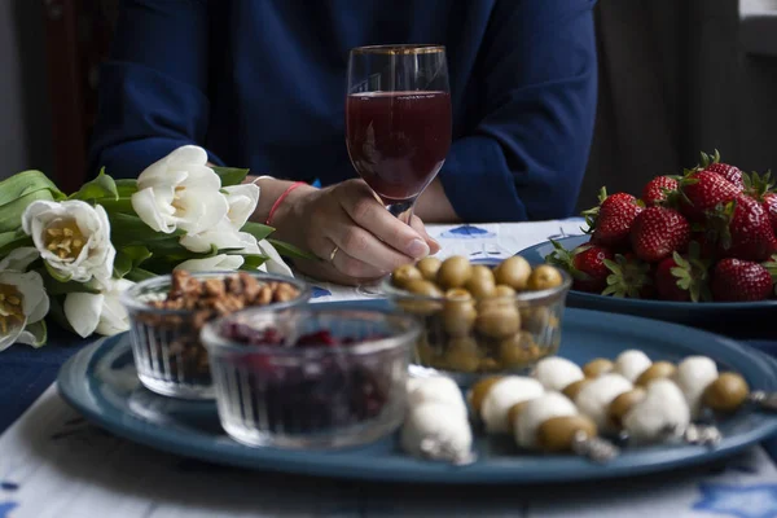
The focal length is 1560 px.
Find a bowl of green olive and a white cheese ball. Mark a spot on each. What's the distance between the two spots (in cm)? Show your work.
Bowl of green olive: pixel (482, 314), depth ~ 74.9 cm
White cheese ball: pixel (437, 431), depth ~ 64.7 cm
Difference in the image plane ~ 5.2 cm
Depth difference = 74.9 - 64.7 = 10.2 cm
Distance = sqrt(difference in the image plane**2 + depth difference**2) = sqrt(5.2**2 + 10.2**2) = 11.4 cm
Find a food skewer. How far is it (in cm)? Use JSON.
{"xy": [558, 429], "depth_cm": 64.7}
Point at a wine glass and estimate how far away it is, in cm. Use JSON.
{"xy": [398, 119], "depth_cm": 106.2}
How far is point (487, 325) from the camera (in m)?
0.753
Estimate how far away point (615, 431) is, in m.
0.669
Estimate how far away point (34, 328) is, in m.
0.909
